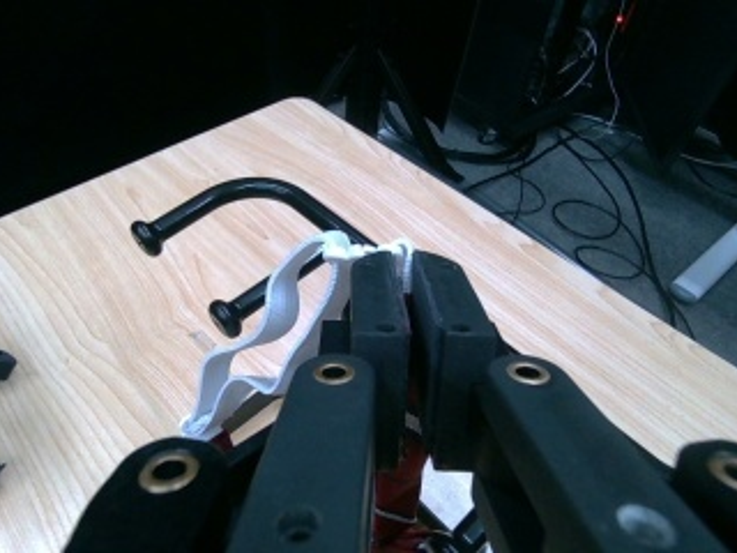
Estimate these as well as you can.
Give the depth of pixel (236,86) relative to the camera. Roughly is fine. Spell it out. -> forty-eight inches
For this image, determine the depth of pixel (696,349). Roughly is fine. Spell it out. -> fifteen inches
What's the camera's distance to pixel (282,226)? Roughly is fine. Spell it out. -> seventeen inches
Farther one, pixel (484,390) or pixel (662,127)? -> pixel (662,127)
